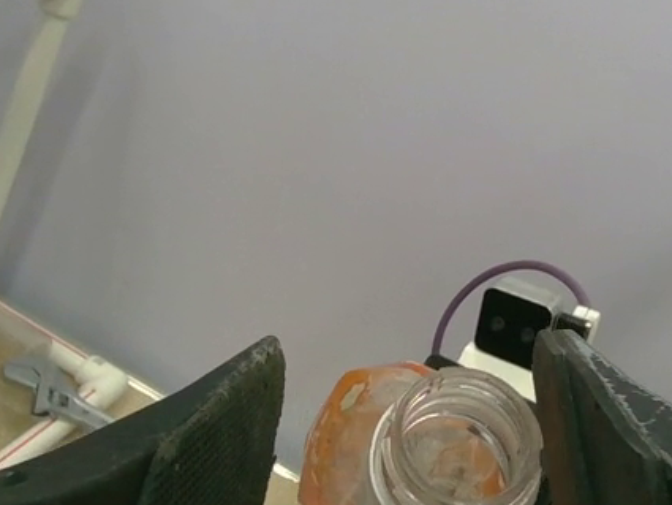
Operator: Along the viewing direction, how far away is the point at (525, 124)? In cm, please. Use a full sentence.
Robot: In this image, the depth of the point at (525, 124) is roughly 64.5 cm.
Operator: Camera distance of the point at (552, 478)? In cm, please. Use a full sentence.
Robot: Relative to the camera, the point at (552, 478) sits at a depth of 12.5 cm.
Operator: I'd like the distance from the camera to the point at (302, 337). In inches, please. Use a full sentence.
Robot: The camera is separated from the point at (302, 337) by 31.4 in.
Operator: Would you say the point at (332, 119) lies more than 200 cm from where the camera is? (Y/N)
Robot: N
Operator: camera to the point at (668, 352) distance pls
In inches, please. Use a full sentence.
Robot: The point at (668, 352) has a depth from the camera of 26.3 in.
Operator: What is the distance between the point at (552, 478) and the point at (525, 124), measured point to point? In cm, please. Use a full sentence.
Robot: Measured in 3D, the distance from the point at (552, 478) to the point at (525, 124) is 56.5 cm.
